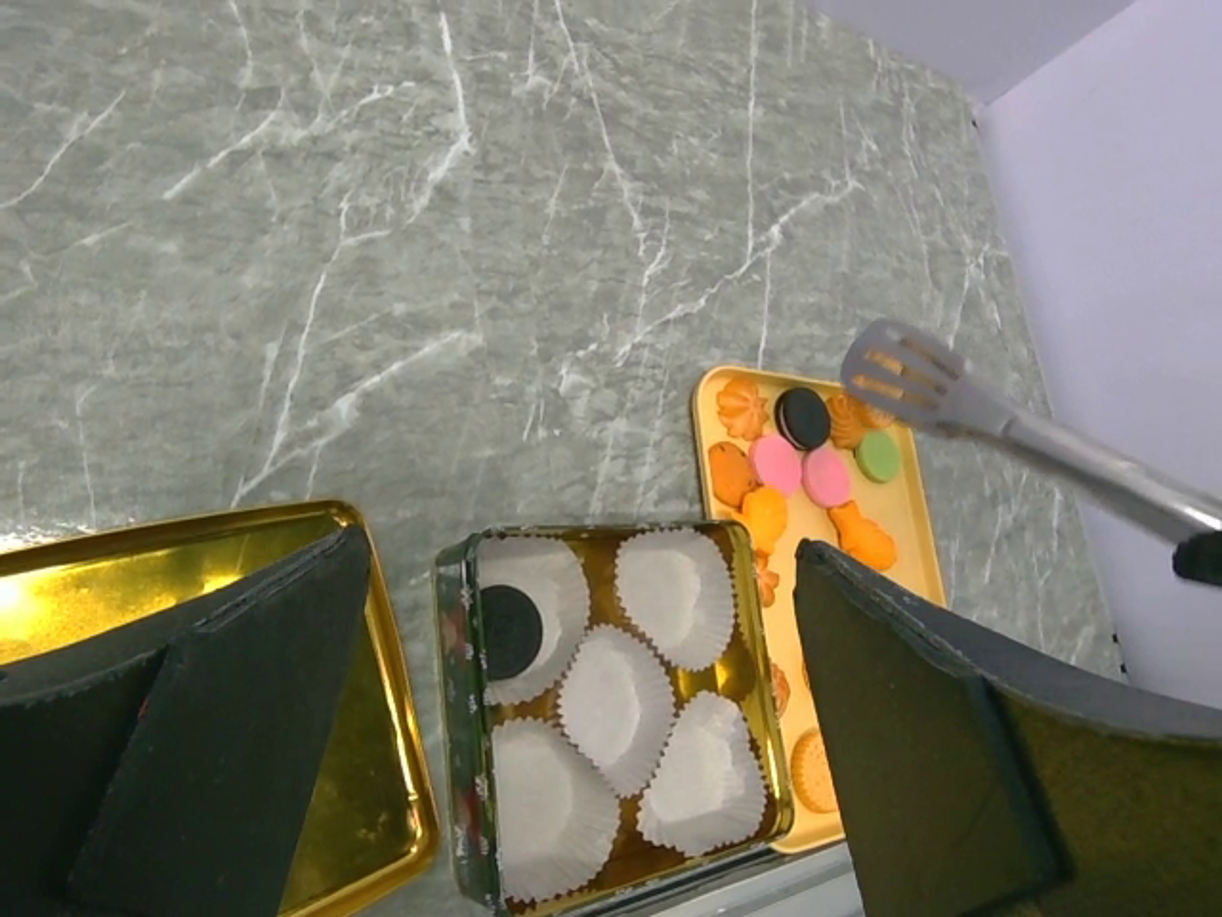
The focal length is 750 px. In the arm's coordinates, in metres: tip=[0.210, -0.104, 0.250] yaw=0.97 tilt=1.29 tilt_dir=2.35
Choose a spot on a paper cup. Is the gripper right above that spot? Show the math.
Paper cup: pixel (617, 698)
Where the gripper would land: (315, 651)
Gap right in the image: about 0.152 m
Gap up in the image: about -0.016 m
Image right, in the arm's axes = (cos(yaw), sin(yaw)) = (cos(0.97), sin(0.97)) = (0.565, 0.825)
Image up, in the arm's axes = (-sin(yaw), cos(yaw)) = (-0.825, 0.565)
Move = gap right * image right + gap up * image up = 0.152 * (0.565, 0.825) + (-0.016) * (-0.825, 0.565) = (0.099, 0.116) m
New position = tip + move = (0.210, -0.104) + (0.099, 0.116) = (0.309, 0.012) m
Distance to move = sqrt(0.099^2 + 0.116^2) = 0.153 m
Lined up (within 0.02 m)? 0.153 >= 0.02, so no
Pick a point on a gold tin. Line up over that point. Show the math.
Gold tin: pixel (367, 841)
Where the gripper would land: (315, 651)
Gap right in the image: about 0.034 m
Gap up in the image: about -0.081 m
Image right, in the arm's axes = (cos(yaw), sin(yaw)) = (cos(0.97), sin(0.97)) = (0.565, 0.825)
Image up, in the arm's axes = (-sin(yaw), cos(yaw)) = (-0.825, 0.565)
Move = gap right * image right + gap up * image up = 0.034 * (0.565, 0.825) + (-0.081) * (-0.825, 0.565) = (0.086, -0.018) m
New position = tip + move = (0.210, -0.104) + (0.086, -0.018) = (0.296, -0.122) m
Distance to move = sqrt(0.086^2 + (-0.018)^2) = 0.088 m
Lined up before moving (within 0.02 m)? 0.088 >= 0.02, so no
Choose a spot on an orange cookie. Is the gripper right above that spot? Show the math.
Orange cookie: pixel (808, 765)
Where the gripper would land: (315, 651)
Gap right in the image: about 0.297 m
Gap up in the image: about -0.051 m
Image right, in the arm's axes = (cos(yaw), sin(yaw)) = (cos(0.97), sin(0.97)) = (0.565, 0.825)
Image up, in the arm's axes = (-sin(yaw), cos(yaw)) = (-0.825, 0.565)
Move = gap right * image right + gap up * image up = 0.297 * (0.565, 0.825) + (-0.051) * (-0.825, 0.565) = (0.210, 0.216) m
New position = tip + move = (0.210, -0.104) + (0.210, 0.216) = (0.420, 0.112) m
Distance to move = sqrt(0.210^2 + 0.216^2) = 0.301 m
Lined up (within 0.02 m)? 0.301 >= 0.02, so no
